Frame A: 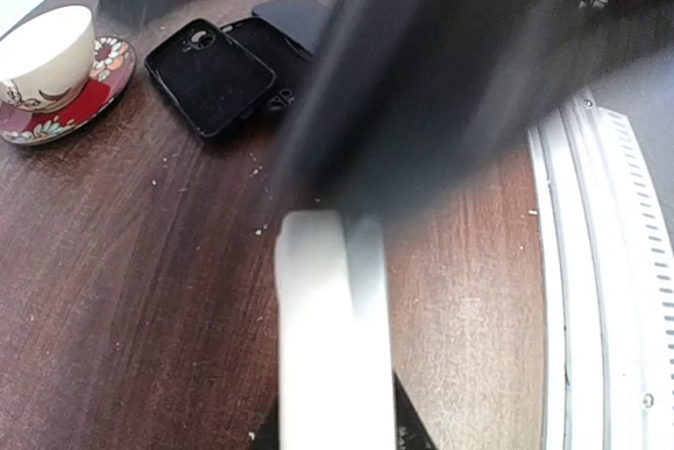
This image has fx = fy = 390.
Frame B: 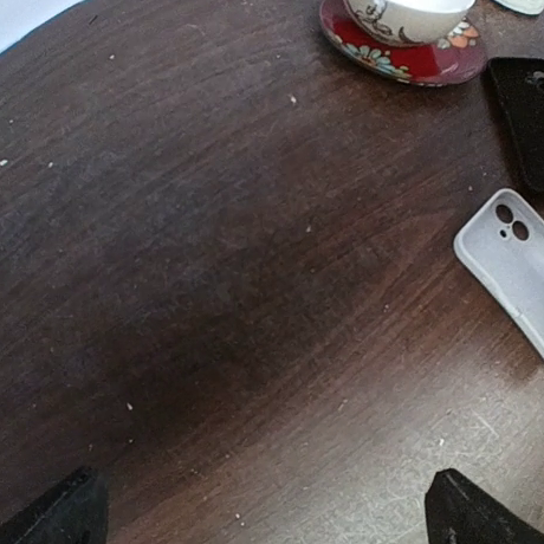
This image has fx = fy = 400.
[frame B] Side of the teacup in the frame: right.
